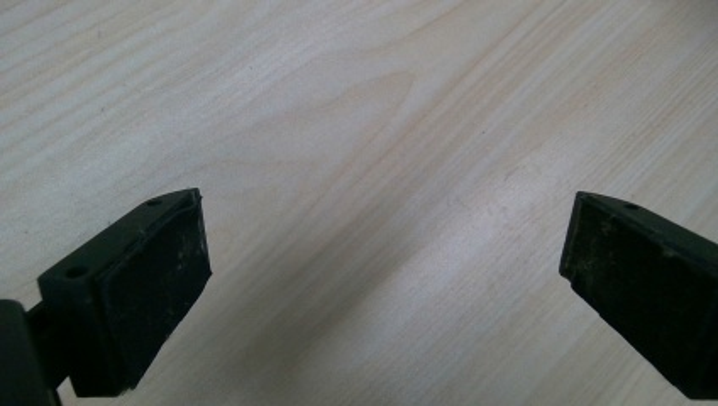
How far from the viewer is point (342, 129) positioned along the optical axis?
0.464 feet

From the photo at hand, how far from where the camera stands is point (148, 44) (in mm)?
129

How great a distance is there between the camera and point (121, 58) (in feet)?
0.417

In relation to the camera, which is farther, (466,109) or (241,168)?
(466,109)

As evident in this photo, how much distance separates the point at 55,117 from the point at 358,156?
4.07 inches

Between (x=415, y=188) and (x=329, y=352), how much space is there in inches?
2.74

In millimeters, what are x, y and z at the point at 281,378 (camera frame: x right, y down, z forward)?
(-27, 61, 129)

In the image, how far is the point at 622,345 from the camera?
0.522 ft

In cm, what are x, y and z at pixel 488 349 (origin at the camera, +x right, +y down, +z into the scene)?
(5.1, 5.8, 14.6)

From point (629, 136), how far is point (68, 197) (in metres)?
0.230

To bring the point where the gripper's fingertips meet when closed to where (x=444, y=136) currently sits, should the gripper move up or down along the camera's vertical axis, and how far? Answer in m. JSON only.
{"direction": "up", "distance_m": 0.029}

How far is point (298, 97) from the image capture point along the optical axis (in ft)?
0.456

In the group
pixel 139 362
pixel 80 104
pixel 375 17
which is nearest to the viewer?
pixel 139 362

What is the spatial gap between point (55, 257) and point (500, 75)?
0.591ft

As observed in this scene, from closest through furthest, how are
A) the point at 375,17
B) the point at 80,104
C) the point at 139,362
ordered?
the point at 139,362, the point at 80,104, the point at 375,17

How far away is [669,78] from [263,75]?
0.195 meters

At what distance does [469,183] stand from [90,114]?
141 millimetres

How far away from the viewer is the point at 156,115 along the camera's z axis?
0.128m

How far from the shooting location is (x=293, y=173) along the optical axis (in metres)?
0.136

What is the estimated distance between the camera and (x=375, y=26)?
0.149 metres

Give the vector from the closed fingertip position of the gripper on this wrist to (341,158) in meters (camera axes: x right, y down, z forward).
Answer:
(-0.017, -0.019, 0.029)

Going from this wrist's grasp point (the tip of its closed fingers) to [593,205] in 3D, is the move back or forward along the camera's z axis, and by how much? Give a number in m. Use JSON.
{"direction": "back", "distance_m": 0.029}

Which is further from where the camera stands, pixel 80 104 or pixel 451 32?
pixel 451 32

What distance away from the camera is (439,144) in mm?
149

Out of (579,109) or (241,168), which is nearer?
(241,168)

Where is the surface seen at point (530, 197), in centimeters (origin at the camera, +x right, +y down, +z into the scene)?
(7.3, -0.3, 15.6)

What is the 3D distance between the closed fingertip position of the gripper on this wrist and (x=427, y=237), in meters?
0.039
